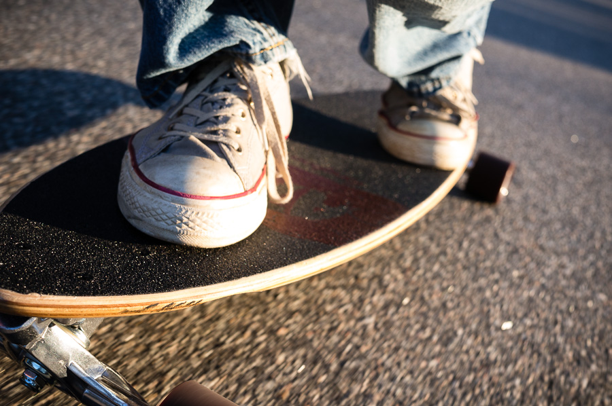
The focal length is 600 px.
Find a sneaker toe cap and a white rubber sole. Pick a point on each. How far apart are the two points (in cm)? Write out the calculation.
Sneaker toe cap: at (193, 175), depth ≈ 42.5 cm
White rubber sole: at (188, 212), depth ≈ 41.8 cm
Gap across the image ≈ 2.6 cm
Depth gap = 42.5 − 41.8 = 0.7 cm
Distance = √(gap across the image² + depth gap²) = √(2.6² + 0.7²) = 2.7 cm
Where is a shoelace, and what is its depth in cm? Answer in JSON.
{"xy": [228, 127], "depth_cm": 46.5}
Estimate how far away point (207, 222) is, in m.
0.423
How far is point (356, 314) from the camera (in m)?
0.551
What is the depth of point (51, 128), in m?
0.688
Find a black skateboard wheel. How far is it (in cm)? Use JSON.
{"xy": [489, 178], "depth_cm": 76.6}
